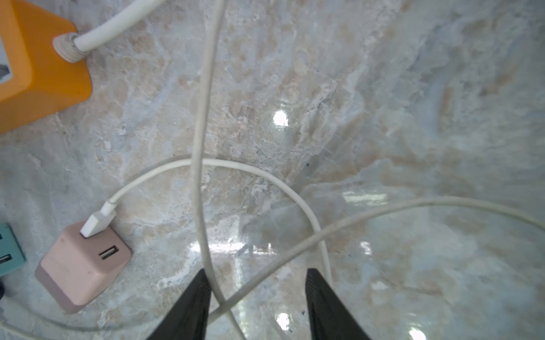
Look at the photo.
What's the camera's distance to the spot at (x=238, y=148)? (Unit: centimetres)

11.5 cm

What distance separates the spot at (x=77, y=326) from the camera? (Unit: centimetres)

16.7 cm

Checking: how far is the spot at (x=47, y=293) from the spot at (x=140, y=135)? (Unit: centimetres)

17.1 cm

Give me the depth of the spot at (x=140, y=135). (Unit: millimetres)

127 mm

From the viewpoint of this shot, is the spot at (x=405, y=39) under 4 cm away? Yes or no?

no

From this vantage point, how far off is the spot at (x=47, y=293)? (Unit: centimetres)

16.9 cm

